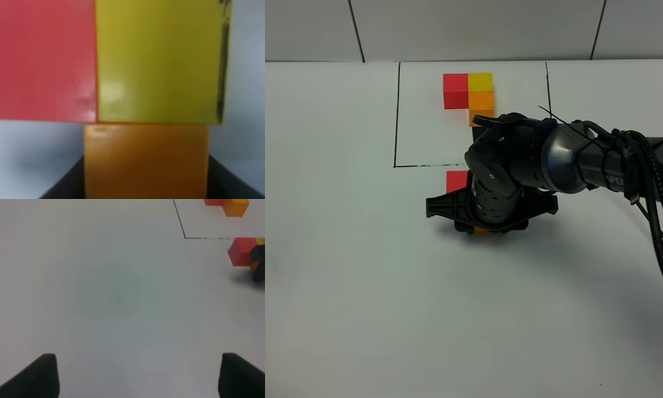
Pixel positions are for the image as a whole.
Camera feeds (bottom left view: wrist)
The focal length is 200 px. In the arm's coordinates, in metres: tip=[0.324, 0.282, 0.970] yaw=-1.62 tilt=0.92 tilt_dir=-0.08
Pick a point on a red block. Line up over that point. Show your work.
Red block: at (239, 250)
Spot straight below the gripper: (127, 396)
Error right in the picture ≈ 0.194 m
Error up in the picture ≈ 0.227 m
Picture right, in the arm's axes = (cos(yaw), sin(yaw)) = (cos(-1.62), sin(-1.62)) = (-0.049, -0.999)
Picture up, in the arm's axes = (-sin(yaw), cos(yaw)) = (0.999, -0.049)
Move = error right · picture right + error up · picture up = 0.194 · (-0.049, -0.999) + 0.227 · (0.999, -0.049) = (0.217, -0.205) m
New position = tip + move = (0.324, 0.282) + (0.217, -0.205) = (0.541, 0.077) m
Length of the move = √(0.217² + (-0.205)²) = 0.299 m
Lined up to begin with (within 0.02 m)? 0.299 ≥ 0.02, so no
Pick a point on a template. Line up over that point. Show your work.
Template: at (207, 228)
Spot straight below the gripper: (127, 396)
Error right in the picture ≈ 0.170 m
Error up in the picture ≈ 0.328 m
Picture right, in the arm's axes = (cos(yaw), sin(yaw)) = (cos(-1.62), sin(-1.62)) = (-0.049, -0.999)
Picture up, in the arm's axes = (-sin(yaw), cos(yaw)) = (0.999, -0.049)
Move = error right · picture right + error up · picture up = 0.170 · (-0.049, -0.999) + 0.328 · (0.999, -0.049) = (0.319, -0.186) m
New position = tip + move = (0.324, 0.282) + (0.319, -0.186) = (0.643, 0.096) m
Length of the move = √(0.319² + (-0.186)²) = 0.369 m
Lined up to begin with (within 0.02 m)? 0.369 ≥ 0.02, so no
